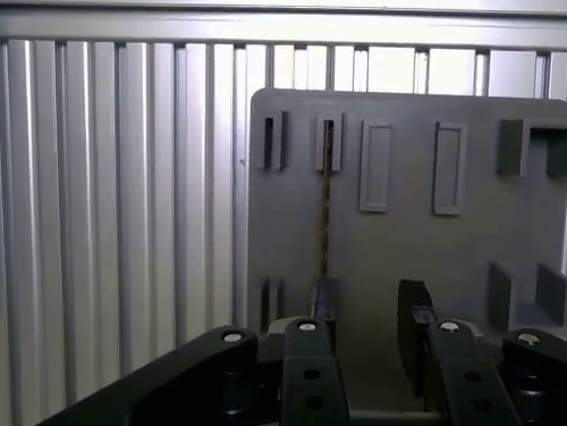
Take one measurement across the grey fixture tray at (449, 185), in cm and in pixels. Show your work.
True span ≈ 20.6 cm
Opposite edges: (248, 246), (560, 257)
Span in pixels = √((560 - 248)² + (257 - 246)²) = 312 px
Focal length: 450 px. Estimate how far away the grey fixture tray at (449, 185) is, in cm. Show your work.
Distance from the camera = focal length × true span / span in pixels = 450 × 20.6 / 312 = 29.7 cm
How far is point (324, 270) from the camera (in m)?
0.29
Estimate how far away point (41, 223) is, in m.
0.30
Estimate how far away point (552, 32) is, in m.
0.29
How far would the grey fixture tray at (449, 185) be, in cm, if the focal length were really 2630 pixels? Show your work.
Distance from the camera = focal length × true span / span in pixels = 2630 × 20.6 / 312 = 173.6 cm
